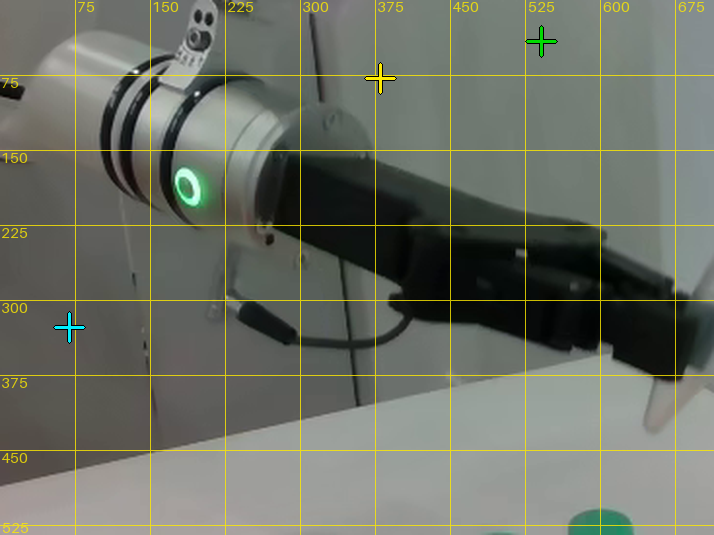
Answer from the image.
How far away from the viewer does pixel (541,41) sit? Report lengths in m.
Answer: 1.34
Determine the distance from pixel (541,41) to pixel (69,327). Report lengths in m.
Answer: 1.26
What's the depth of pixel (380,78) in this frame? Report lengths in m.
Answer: 1.88
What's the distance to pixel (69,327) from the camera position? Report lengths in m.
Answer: 2.28
